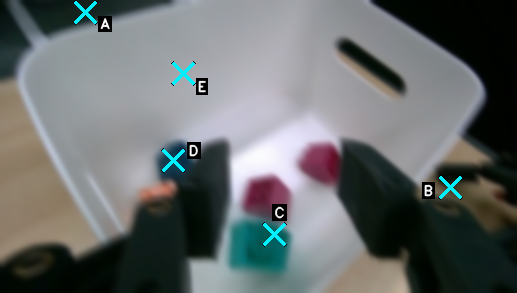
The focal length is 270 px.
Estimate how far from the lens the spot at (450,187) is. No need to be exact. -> 0.32m
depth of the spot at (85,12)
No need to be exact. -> 1.39m
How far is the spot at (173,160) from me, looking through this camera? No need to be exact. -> 0.24m
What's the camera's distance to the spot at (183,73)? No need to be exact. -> 0.22m
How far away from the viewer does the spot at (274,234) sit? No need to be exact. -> 0.22m
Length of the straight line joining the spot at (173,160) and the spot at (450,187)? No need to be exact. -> 0.33m
